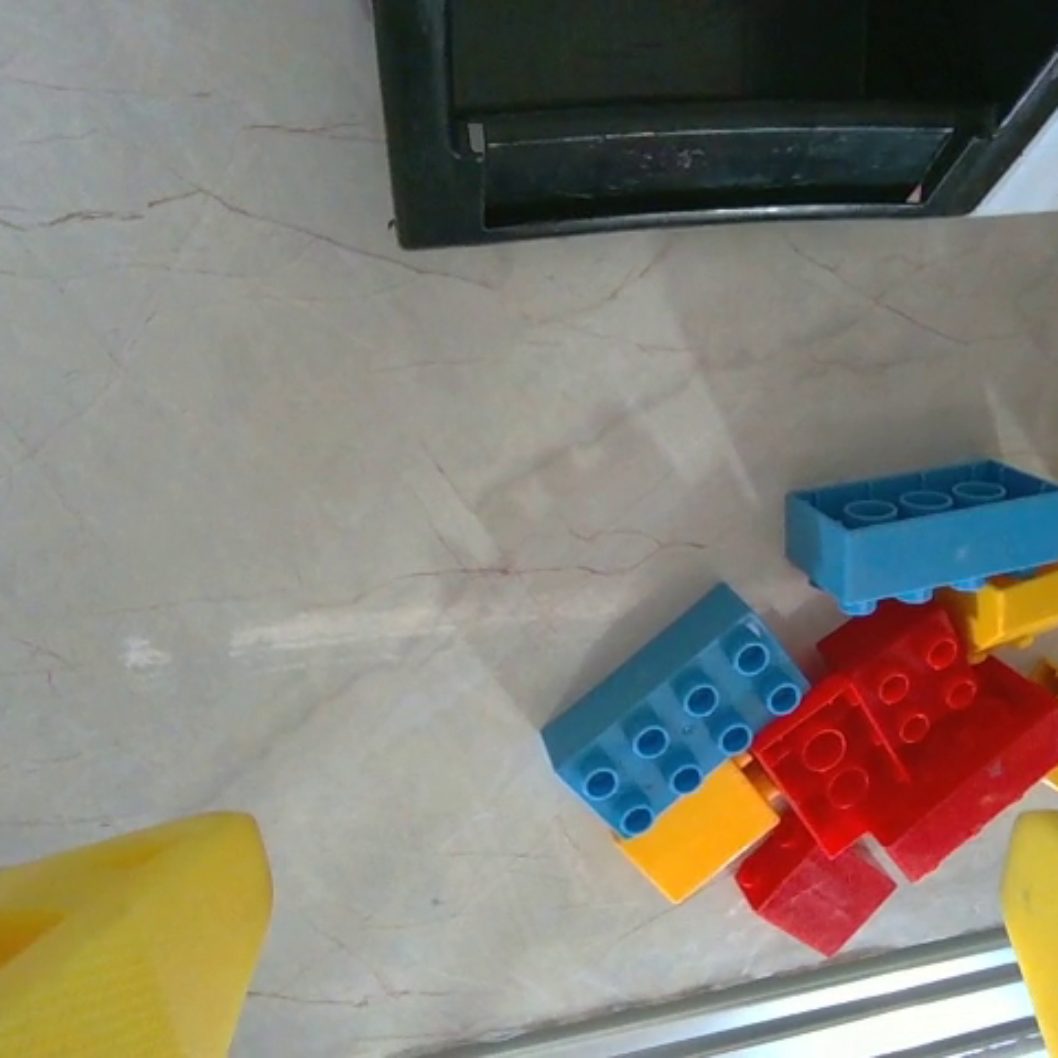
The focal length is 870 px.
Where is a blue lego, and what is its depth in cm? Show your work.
Position in the image: (638, 743)
Opposite edges: (579, 792), (772, 635)
Size in the image = sqrt((772 - 579)^2 + (792 - 635)^2) = 249 px
Physical size ≈ 6.1 cm
Distance from the camera = focal length * physical size / size in the image = 870 * 6.1 / 249 = 21.3 cm
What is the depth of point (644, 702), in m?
0.21
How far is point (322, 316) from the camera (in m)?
0.18
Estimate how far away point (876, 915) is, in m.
0.29
